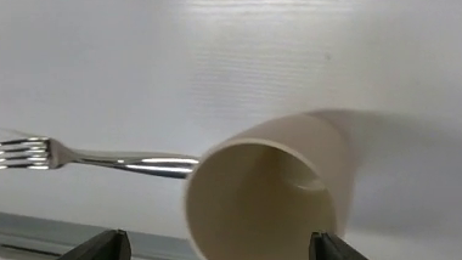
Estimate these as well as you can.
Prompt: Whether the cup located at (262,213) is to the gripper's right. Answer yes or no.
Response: Yes

